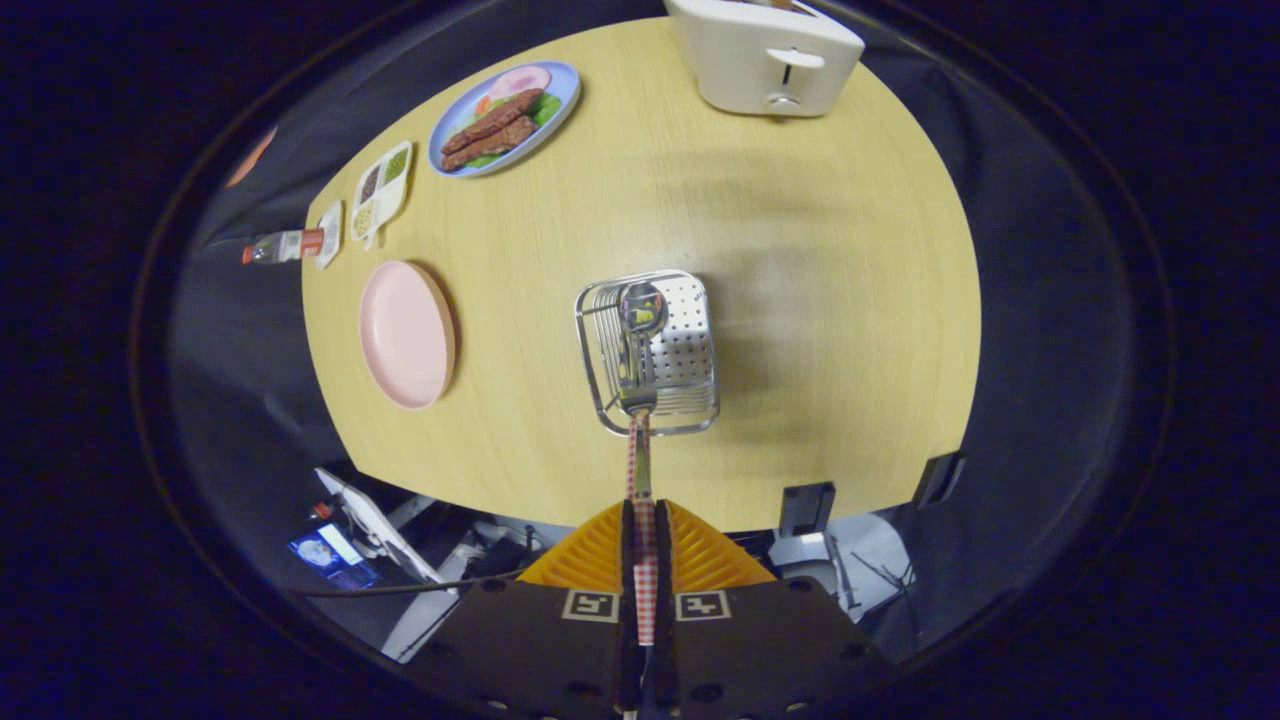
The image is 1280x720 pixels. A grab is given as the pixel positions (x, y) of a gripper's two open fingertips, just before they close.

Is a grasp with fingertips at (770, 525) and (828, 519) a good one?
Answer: Yes

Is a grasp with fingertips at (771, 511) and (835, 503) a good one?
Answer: Yes

